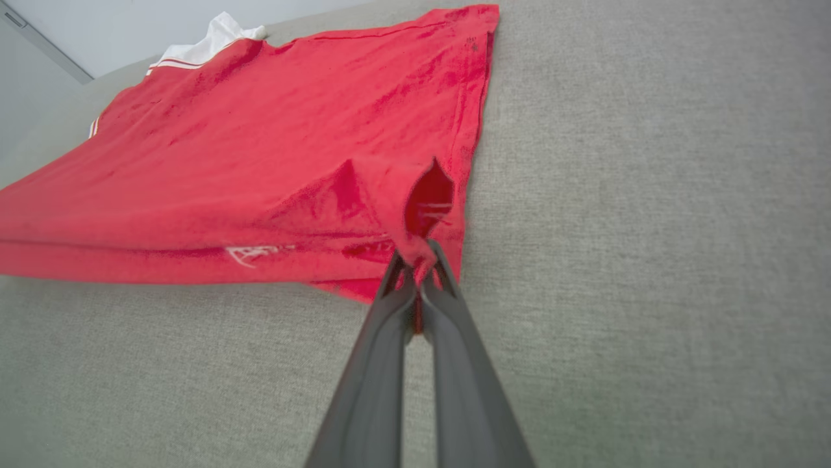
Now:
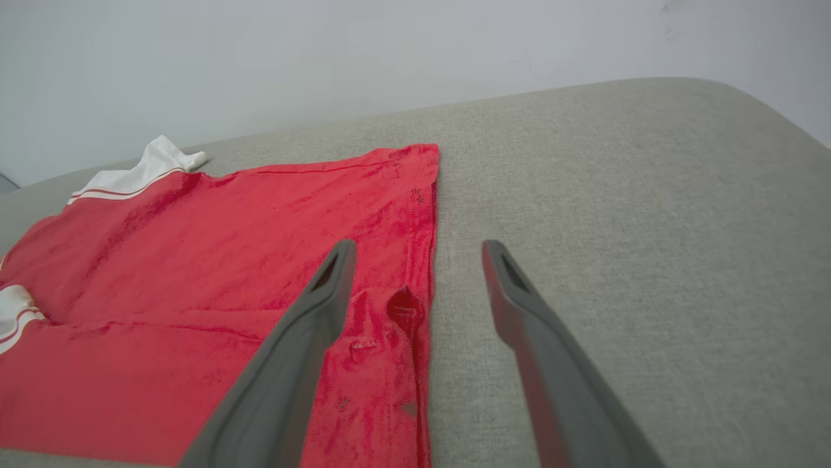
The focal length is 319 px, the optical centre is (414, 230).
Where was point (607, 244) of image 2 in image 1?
[672, 100]
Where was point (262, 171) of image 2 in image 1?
[319, 38]
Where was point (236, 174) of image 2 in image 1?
[294, 41]
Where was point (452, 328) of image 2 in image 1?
[494, 166]
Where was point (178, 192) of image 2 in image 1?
[243, 57]
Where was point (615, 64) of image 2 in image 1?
out of view
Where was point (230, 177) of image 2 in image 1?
[288, 45]
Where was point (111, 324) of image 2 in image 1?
[190, 160]
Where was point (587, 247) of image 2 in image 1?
[649, 103]
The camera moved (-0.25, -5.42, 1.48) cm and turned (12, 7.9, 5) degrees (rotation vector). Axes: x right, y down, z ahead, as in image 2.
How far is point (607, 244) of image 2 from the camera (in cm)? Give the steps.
Match in image 1: (672, 100)
Lens distortion: too large to triangulate
Depth: about 19.4 cm
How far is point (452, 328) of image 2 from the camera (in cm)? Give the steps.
Match in image 1: (494, 166)
Lens distortion: small
With the camera's turn undone = (494, 166) rotated by (-12, -7.9, -5) degrees = (445, 230)
Shift in y = 230 - 328 = -98 px
Pixels from centre = 230 - 230 = 0 px
Depth = (focal length * move down - pixels from centre * move ahead) / shift = (319 * (-5.42) - 0 * 1.48) / (-98) = (-1728.98 - 0) / (-98) = -1728.98 / (-98) = 17.6 cm
